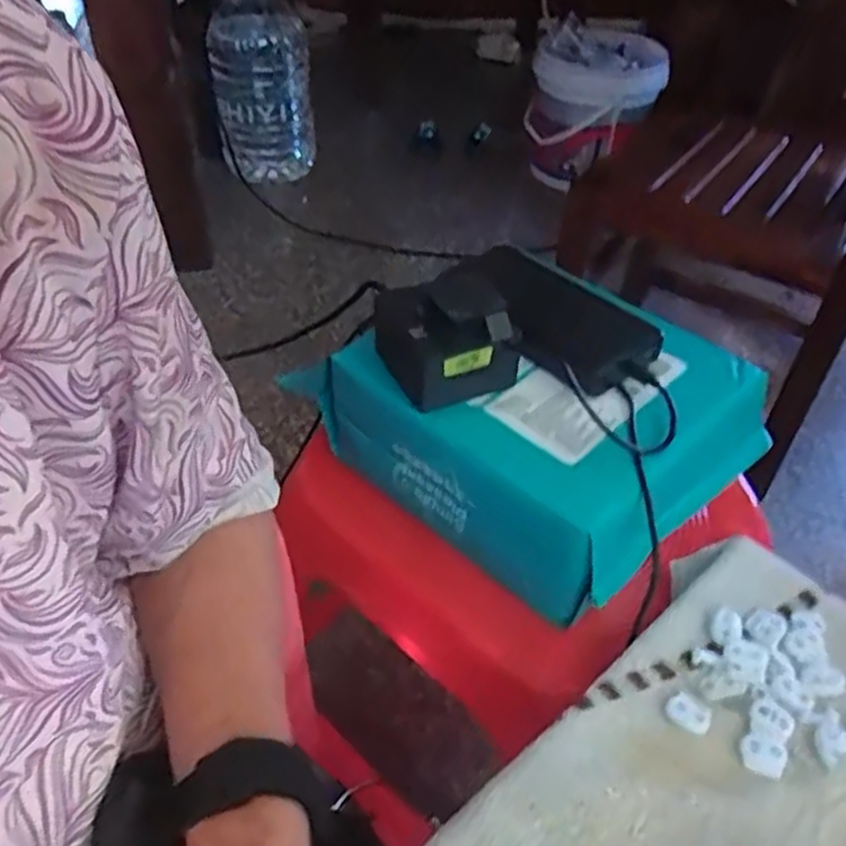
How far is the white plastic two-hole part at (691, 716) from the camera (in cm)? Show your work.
Endpoints: (668, 700), (709, 727)
Real span ~ 2.6 cm
Apparent span = sqrt((709 - 668)**2 + (727 - 700)**2) = 49 px
Focal length ~ 760 px
Distance = focal length * real span / apparent span = 760 * 2.6 / 49 = 40.3 cm
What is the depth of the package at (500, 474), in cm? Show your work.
Endpoints: (303, 368), (607, 603)
Real span ~ 27.4 cm
Apparent span = sqrt((607 - 303)**2 + (603 - 368)**2) = 384 px
Distance = focal length * real span / apparent span = 760 * 27.4 / 384 = 54.2 cm
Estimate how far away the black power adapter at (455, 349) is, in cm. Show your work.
Endpoints: (376, 351), (507, 313)
Real span ~ 8.9 cm
Apparent span = sqrt((507 - 376)**2 + (351 - 313)**2) = 136 px
Distance = focal length * real span / apparent span = 760 * 8.9 / 136 = 49.7 cm
